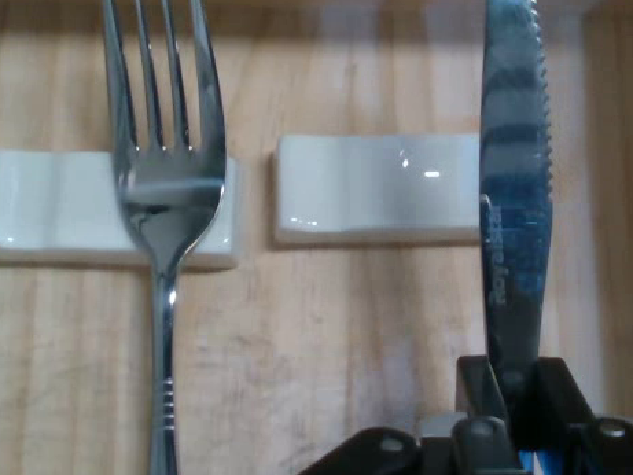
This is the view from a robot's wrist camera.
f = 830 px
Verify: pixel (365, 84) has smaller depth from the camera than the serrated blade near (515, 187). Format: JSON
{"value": false}
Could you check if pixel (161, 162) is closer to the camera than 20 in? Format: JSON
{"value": true}
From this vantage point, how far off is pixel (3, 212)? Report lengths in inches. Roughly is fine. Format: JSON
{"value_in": 10}
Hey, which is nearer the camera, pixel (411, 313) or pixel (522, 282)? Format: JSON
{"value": "pixel (522, 282)"}
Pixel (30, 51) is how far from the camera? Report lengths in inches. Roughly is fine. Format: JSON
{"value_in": 11}
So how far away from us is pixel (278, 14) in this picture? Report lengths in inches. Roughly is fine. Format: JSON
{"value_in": 11}
